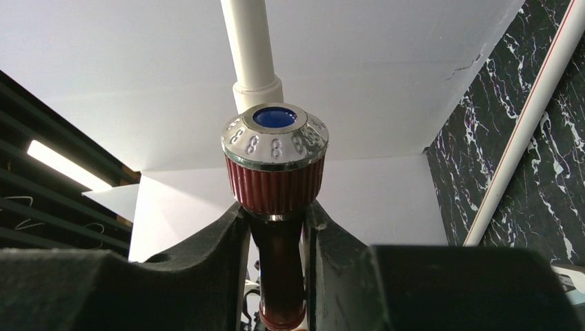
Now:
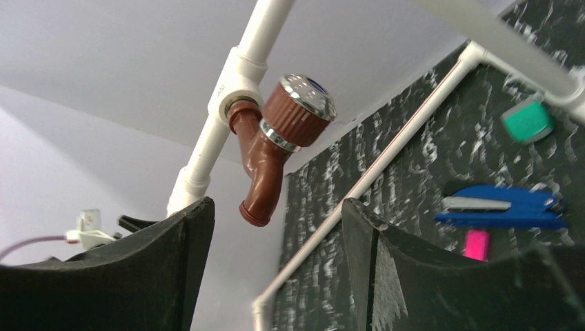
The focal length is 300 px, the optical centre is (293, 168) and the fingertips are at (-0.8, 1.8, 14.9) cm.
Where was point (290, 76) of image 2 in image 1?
[227, 125]
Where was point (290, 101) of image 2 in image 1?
[234, 164]
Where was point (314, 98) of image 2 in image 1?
[259, 147]
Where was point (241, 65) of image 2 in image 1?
[245, 99]
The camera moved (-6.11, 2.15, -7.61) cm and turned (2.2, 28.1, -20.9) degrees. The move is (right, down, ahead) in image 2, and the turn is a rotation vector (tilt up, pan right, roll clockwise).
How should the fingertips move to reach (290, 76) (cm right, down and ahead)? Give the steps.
In image 1: (227, 125)
Lens distortion: small
Without the rotation = (227, 125) rotated by (-2.2, -28.1, 20.9) degrees = (68, 70)
Parallax in x = 68 − 290 = -222 px
Pixels from centre = 68 − 293 = -225 px
Depth = (focal length × move right − pixels from centre × move ahead) ÷ parallax = (300 × (-6.11) − (-225) × (-7.61)) ÷ (-222) = (-1833 − 1712.25) ÷ (-222) = -3545.25 ÷ (-222) = 16.0 cm
Right of the camera = (x − centre x) × depth ÷ focal length = (290 − 293) × 16.0 ÷ 300 = -0.2 cm
Down from the camera = (y − centre y) × depth ÷ focal length = (76 − 168) × 16.0 ÷ 300 = -4.9 cm
Offset = (right, down, depth) − fingertips = (-0.2, -4.9, 16.0) − (-0.8, 1.8, 14.9) = (0.6, -6.7, 1.1) cm
Would closing now pinch that exact spot? no
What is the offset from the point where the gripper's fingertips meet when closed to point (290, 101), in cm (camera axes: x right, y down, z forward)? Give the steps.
In image 1: (234, 164)
Lens distortion: small
Without the rotation = (234, 164) rotated by (-2.2, -28.1, 20.9) degrees = (58, 118)
Parallax in x = 58 − 290 = -232 px
Pixels from centre = 58 − 293 = -235 px
Depth = (focal length × move right − pixels from centre × move ahead) ÷ parallax = (300 × (-6.11) − (-235) × (-7.61)) ÷ (-232) = (-1833 − 1788.35) ÷ (-232) = -3621.35 ÷ (-232) = 15.6 cm
Right of the camera = (x − centre x) × depth ÷ focal length = (290 − 293) × 15.6 ÷ 300 = -0.2 cm
Down from the camera = (y − centre y) × depth ÷ focal length = (101 − 168) × 15.6 ÷ 300 = -3.5 cm
Offset = (right, down, depth) − fingertips = (-0.2, -3.5, 15.6) − (-0.8, 1.8, 14.9) = (0.6, -5.3, 0.7) cm
Would closing now pinch that exact spot? no
